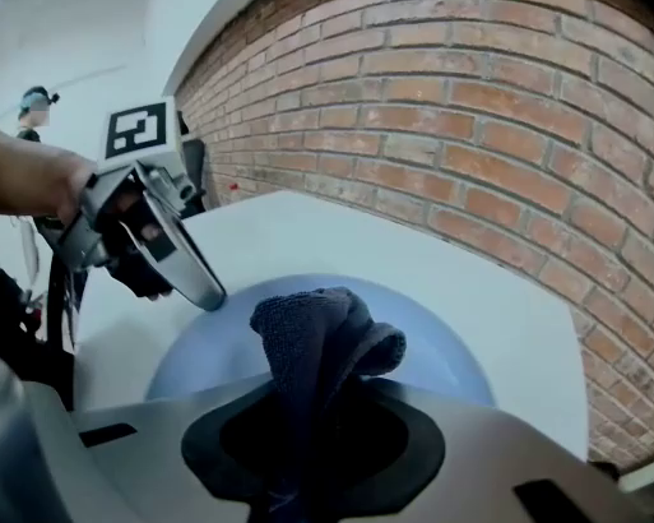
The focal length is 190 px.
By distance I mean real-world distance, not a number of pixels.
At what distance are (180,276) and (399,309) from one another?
0.202 m

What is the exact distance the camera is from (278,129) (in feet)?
1.797

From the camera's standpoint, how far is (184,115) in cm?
107.9

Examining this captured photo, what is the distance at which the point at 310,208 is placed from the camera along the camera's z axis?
1.578ft

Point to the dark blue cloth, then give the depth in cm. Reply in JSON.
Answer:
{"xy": [319, 329], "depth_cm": 8.3}

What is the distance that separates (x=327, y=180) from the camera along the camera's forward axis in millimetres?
511

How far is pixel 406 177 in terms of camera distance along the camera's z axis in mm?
372

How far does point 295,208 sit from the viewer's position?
47.9 cm

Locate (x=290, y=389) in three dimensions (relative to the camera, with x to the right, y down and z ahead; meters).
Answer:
(-0.016, 0.057, 0.074)

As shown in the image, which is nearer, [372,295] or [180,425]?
[180,425]

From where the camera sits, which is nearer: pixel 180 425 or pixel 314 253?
pixel 180 425

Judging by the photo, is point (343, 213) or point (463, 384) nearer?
point (463, 384)

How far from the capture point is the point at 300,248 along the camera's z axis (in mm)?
327

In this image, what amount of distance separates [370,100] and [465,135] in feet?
0.676

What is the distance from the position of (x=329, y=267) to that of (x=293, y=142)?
454mm

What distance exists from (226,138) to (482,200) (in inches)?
40.37

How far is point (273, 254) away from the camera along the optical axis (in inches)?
12.17

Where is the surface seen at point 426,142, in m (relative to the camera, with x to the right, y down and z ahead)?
(0.187, -0.225, 0.314)
